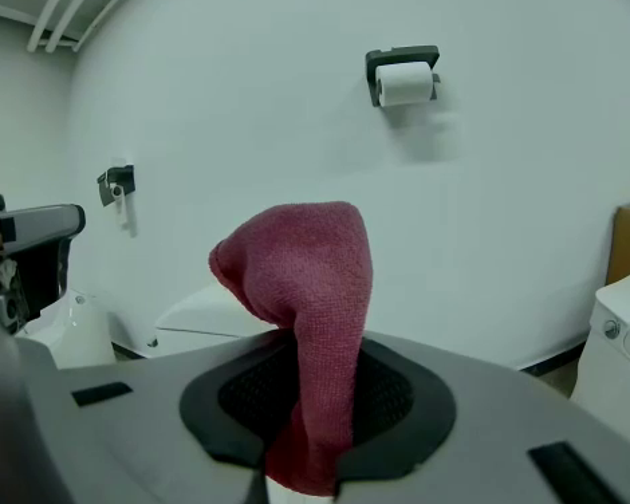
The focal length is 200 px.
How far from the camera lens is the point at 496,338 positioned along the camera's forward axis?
1.615 feet

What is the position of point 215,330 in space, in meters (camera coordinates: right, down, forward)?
(-0.173, 0.139, 0.328)

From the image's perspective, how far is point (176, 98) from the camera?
524 millimetres

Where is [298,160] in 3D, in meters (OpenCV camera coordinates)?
(-0.046, -0.241, 0.495)

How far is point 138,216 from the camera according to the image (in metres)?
0.703

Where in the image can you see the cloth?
(299,284)

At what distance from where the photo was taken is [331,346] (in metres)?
0.082

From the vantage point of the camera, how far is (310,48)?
1.298 feet

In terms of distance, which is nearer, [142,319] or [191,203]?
[191,203]

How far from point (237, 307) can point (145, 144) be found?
0.813 metres

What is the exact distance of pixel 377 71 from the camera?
31.9 cm

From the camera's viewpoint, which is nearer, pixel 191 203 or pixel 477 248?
pixel 477 248

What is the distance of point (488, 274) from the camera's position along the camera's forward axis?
1.487 ft

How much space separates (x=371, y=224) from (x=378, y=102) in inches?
12.21

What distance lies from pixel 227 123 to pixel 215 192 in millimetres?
215

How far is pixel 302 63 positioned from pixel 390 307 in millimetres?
729

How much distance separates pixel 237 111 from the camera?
19.41 inches

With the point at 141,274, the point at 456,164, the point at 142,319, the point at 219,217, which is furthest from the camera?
the point at 142,319
